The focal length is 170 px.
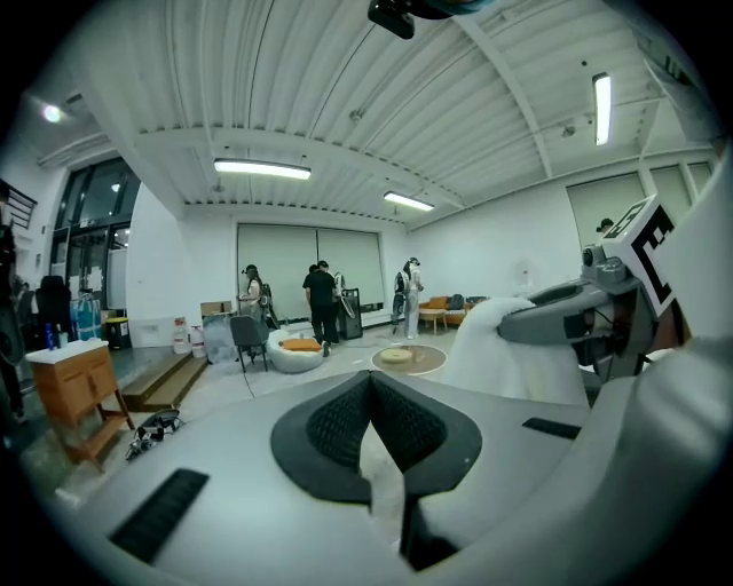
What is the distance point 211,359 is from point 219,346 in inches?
10.97

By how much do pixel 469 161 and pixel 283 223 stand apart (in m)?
3.66

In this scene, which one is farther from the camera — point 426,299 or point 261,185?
point 426,299

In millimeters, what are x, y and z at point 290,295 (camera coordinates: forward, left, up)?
(3548, 1659, -146)

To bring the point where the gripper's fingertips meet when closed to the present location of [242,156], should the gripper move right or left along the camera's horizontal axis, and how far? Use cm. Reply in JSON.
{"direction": "left", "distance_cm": 163.5}

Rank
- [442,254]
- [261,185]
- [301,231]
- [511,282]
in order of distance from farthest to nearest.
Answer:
[442,254] > [301,231] > [511,282] > [261,185]

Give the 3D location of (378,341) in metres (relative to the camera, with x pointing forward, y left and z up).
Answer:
(3.203, -0.208, -0.999)

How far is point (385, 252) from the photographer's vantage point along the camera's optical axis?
184.16 inches

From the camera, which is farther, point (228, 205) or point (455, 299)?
point (455, 299)

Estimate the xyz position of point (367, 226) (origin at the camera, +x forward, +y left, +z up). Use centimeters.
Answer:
(437.9, 1.3, 165.1)

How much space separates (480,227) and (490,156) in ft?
5.43

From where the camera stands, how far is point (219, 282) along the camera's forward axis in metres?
2.66

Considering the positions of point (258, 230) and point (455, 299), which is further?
point (455, 299)

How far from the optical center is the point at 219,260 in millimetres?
2666

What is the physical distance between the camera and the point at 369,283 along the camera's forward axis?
4.60 metres

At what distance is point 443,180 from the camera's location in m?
2.70

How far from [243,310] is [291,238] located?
182.7cm

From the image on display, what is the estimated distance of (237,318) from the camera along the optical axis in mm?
1810

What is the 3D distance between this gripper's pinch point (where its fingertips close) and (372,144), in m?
2.60

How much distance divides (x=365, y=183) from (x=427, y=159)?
1129 mm

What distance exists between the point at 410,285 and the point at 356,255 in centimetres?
184.8

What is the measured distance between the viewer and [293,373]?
6.567 feet

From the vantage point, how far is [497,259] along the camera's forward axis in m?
3.07

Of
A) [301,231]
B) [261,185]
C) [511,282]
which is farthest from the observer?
[301,231]

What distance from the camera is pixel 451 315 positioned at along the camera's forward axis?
3447 mm

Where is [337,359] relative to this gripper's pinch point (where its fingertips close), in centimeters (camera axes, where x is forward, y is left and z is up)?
(231.8, 45.3, -99.3)

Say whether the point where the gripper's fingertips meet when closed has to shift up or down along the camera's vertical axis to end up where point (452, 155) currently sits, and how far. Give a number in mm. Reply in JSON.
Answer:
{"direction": "up", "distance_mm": 2020}
